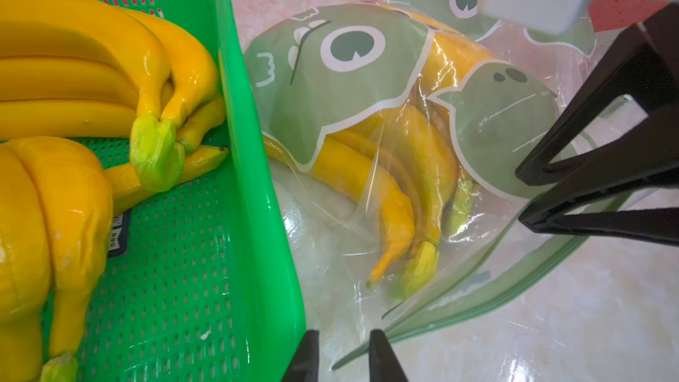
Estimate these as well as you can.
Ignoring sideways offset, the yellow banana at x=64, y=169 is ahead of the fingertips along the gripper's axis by 8.6 centimeters.
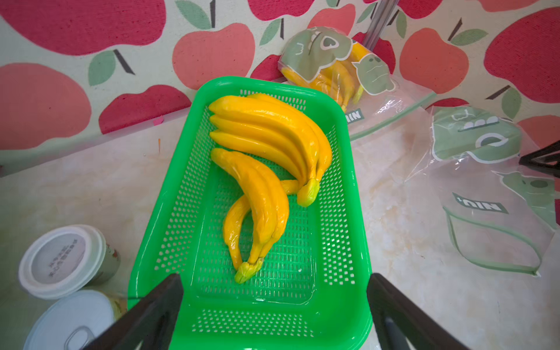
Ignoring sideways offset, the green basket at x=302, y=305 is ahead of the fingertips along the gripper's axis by 10.9 centimeters.
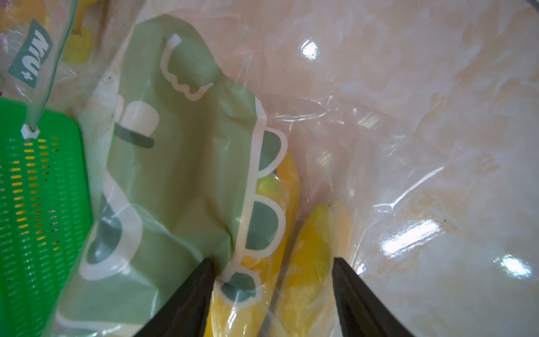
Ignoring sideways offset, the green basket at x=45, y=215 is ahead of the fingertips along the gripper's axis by 11.1 centimeters.
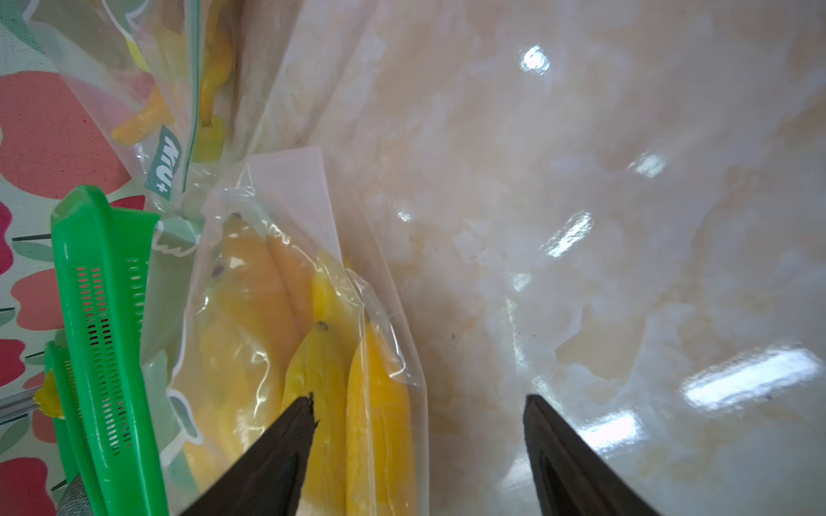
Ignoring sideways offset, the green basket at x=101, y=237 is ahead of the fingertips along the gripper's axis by 15.1 centimeters.
